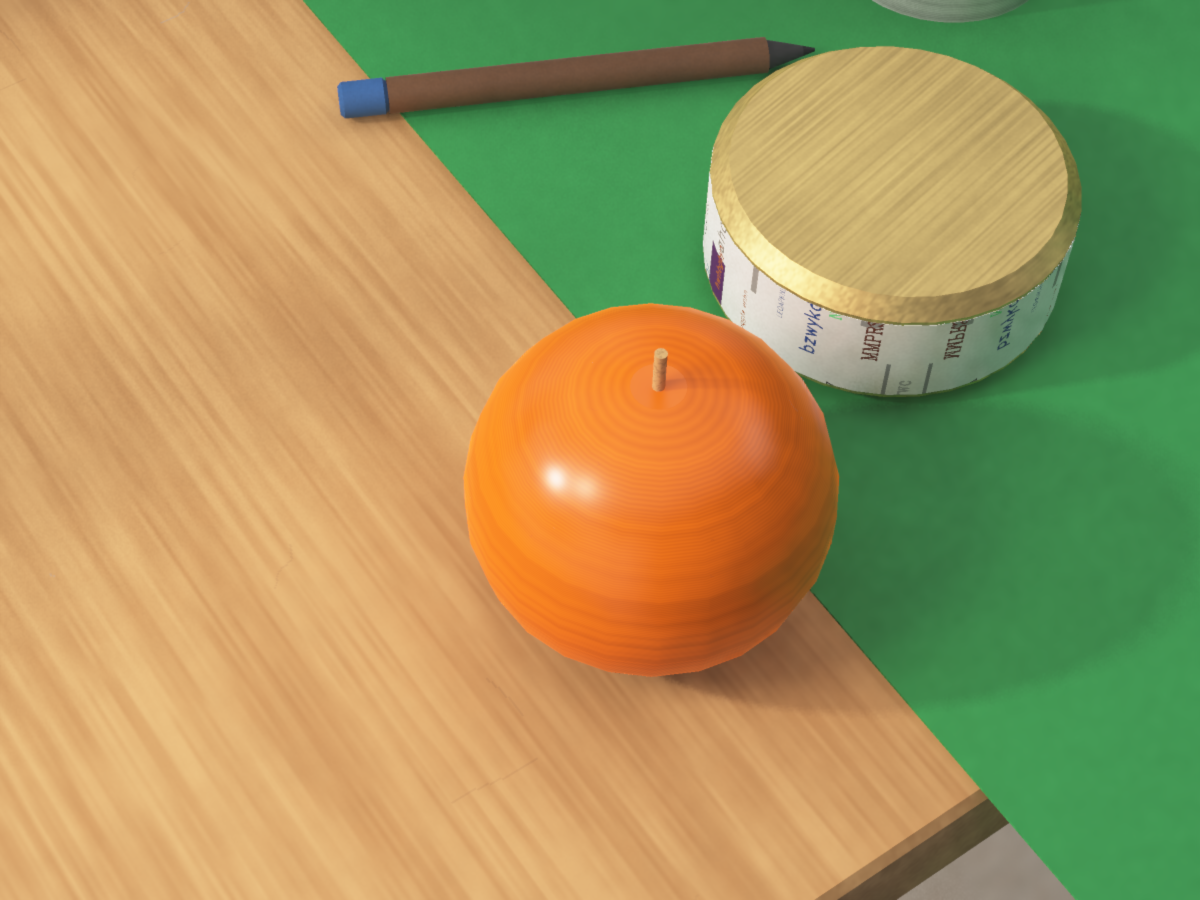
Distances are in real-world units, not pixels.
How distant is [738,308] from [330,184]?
11.0 cm

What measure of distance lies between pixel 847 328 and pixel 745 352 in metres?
0.060

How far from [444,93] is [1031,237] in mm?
153

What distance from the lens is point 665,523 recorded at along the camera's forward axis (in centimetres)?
40.5

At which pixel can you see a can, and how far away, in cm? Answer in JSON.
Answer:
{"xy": [890, 219], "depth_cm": 48.6}

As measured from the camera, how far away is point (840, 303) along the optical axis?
0.475 meters

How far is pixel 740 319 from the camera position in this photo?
19.76 inches

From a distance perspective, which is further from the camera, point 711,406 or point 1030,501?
point 1030,501

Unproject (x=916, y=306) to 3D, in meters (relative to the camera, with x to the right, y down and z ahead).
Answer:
(0.069, -0.031, 0.474)

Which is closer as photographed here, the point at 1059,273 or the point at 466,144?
the point at 1059,273

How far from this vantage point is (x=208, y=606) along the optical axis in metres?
0.465

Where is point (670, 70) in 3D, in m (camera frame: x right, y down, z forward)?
(0.018, -0.096, 0.551)

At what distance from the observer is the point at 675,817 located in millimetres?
439

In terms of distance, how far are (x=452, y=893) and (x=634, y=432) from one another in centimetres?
9.9

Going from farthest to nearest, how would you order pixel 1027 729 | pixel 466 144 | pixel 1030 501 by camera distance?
pixel 466 144, pixel 1030 501, pixel 1027 729

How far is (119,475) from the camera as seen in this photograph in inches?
19.08

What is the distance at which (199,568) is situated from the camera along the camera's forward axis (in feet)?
1.545

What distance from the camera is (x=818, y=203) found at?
1.602ft
